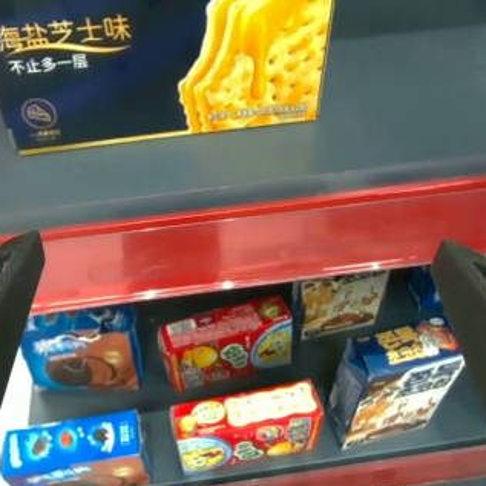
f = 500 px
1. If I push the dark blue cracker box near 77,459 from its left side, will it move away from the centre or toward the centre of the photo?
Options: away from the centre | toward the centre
toward the centre
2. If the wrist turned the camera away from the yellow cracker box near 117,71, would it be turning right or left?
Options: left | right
right
